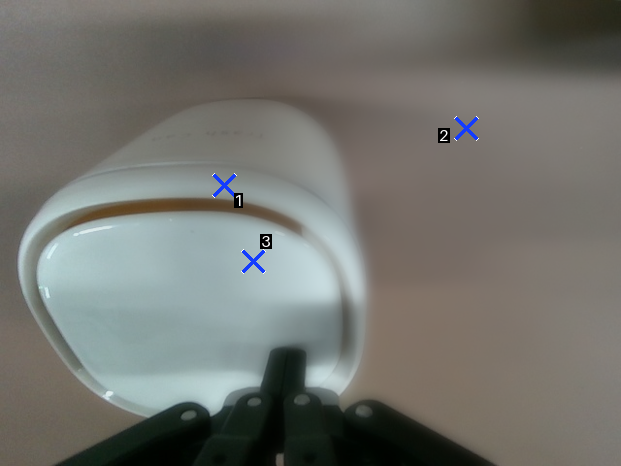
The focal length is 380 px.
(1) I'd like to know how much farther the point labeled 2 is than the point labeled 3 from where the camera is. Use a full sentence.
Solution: The point labeled 2 sits deeper in the scene than the point labeled 3, by 11.6 cm.
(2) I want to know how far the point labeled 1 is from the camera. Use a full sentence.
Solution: Looking through the camera, the point labeled 1 is about 12.0 cm away.
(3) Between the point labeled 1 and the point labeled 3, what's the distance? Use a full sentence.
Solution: Taking depth into account, the point labeled 1 and the point labeled 3 are 2.8 cm apart.
